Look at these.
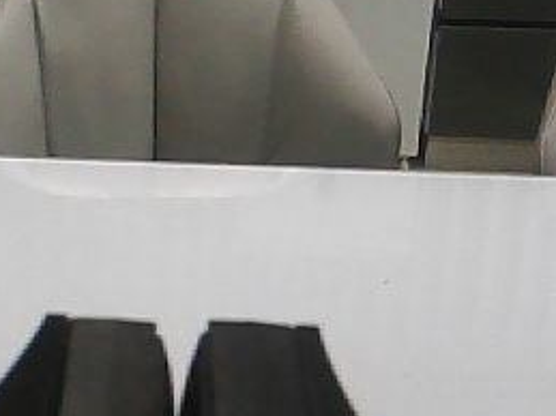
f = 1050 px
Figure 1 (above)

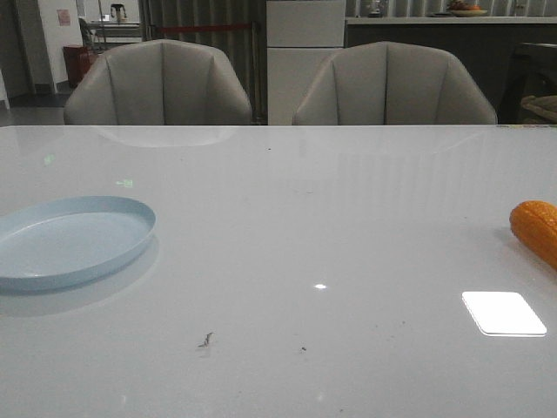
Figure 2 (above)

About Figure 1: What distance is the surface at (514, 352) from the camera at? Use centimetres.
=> 61.8 centimeters
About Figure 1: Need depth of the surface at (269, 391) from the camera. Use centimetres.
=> 10.1 centimeters
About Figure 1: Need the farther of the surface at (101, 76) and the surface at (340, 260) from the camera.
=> the surface at (101, 76)
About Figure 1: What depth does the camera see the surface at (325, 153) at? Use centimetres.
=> 114.7 centimeters
